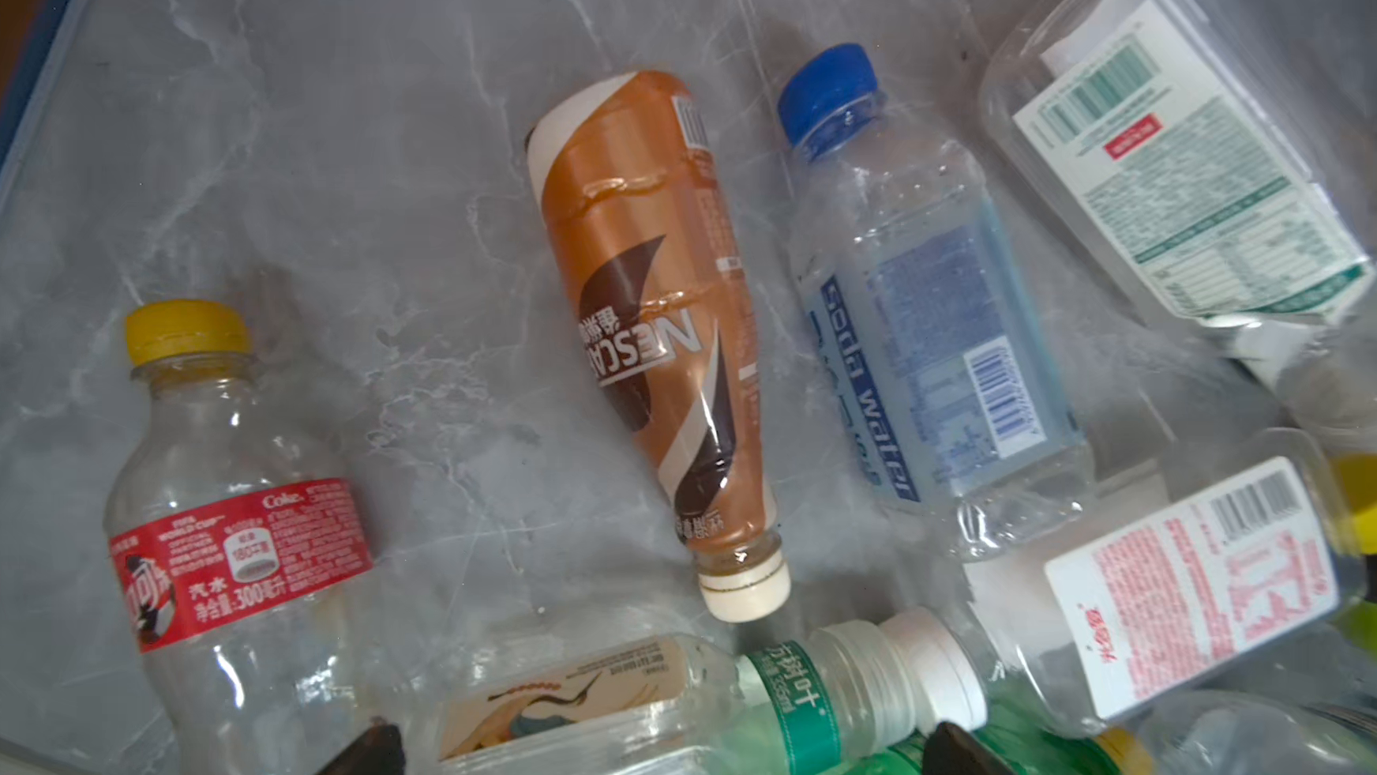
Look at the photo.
Seen from the camera, in which direction would pushing the blue-labelled bottle at 975,453 sideways first bring it nearer to the pink-labelled bottle at 233,526: right or left?
=> Left.
With y measured downward from the top of the image, whose center has the higher y number, the pink-labelled bottle at 233,526 or the blue cap at 838,78?
=> The pink-labelled bottle.
Which side of the blue-labelled bottle at 975,453 is the inner side, facing the pink-labelled bottle at 233,526, in the image, right or left?
=> Left.
A tally swapped the sizes of the two items. Which item, the blue cap at 838,78 or the blue-labelled bottle at 975,453, did it record as the small one?
=> The blue-labelled bottle.
Suppose the blue cap at 838,78 exactly fills one box and the blue-labelled bottle at 975,453 exactly fills another. Which box holds the blue-labelled bottle at 975,453, the bigger box or the smaller box?
=> The bigger box.
